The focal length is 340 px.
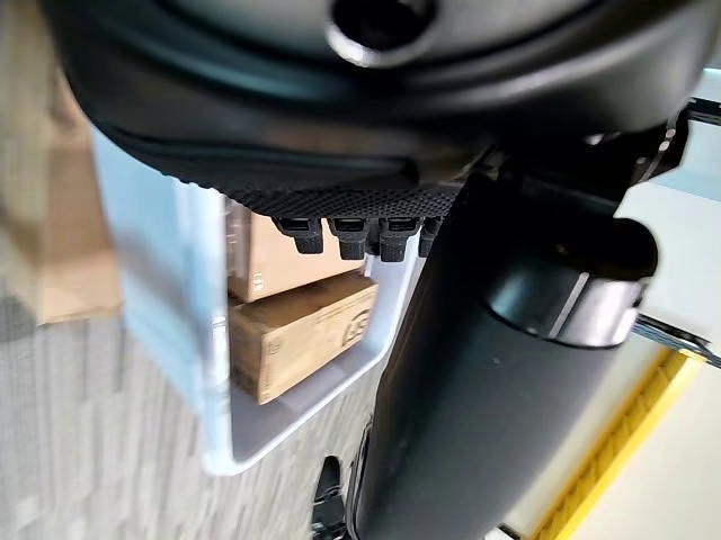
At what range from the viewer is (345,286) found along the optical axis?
57.8 cm

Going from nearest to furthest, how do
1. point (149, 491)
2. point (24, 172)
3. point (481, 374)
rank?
1. point (481, 374)
2. point (24, 172)
3. point (149, 491)

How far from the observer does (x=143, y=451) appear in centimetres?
86.6

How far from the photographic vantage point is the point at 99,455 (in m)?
0.766

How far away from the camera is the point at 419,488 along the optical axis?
0.253 ft

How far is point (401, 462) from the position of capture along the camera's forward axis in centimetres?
7.6

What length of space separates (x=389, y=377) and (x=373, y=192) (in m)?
0.043

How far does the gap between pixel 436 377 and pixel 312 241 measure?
0.281 ft

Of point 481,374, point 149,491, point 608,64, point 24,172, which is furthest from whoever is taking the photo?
point 149,491

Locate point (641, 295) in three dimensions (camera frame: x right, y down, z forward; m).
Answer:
(0.040, 0.002, 0.052)

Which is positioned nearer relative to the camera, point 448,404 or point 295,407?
point 448,404

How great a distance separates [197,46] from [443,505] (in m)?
0.095

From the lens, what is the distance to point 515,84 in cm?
4.2

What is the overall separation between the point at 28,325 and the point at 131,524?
695mm

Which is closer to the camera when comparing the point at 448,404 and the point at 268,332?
the point at 448,404

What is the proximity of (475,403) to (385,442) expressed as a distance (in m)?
0.028

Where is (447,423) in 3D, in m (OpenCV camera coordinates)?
(0.014, 0.027, 0.067)

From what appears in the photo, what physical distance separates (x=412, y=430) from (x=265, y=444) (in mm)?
453

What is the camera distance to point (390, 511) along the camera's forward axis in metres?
0.084

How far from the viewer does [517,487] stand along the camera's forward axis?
7.4 cm

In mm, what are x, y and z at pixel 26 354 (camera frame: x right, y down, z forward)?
(-595, 119, 573)

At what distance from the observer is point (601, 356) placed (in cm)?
5.6

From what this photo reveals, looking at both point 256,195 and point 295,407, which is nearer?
point 256,195
